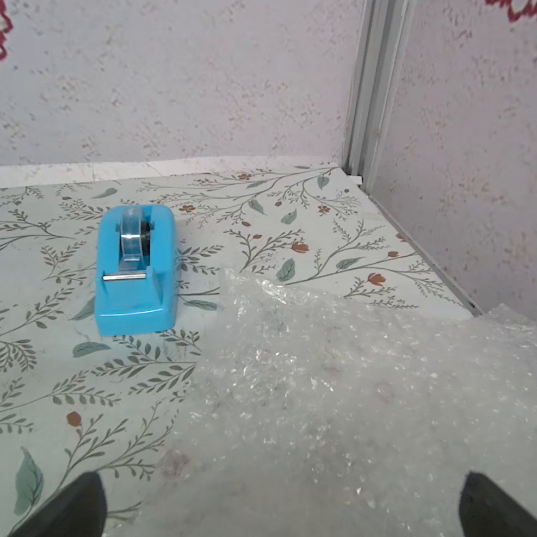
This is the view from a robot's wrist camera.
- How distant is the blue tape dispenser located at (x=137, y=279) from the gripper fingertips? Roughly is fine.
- 17cm
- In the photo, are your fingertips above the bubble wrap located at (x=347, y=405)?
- no
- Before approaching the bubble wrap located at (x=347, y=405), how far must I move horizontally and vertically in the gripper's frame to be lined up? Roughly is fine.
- right 4cm; down 7cm
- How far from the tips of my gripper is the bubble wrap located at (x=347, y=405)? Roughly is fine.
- 13cm
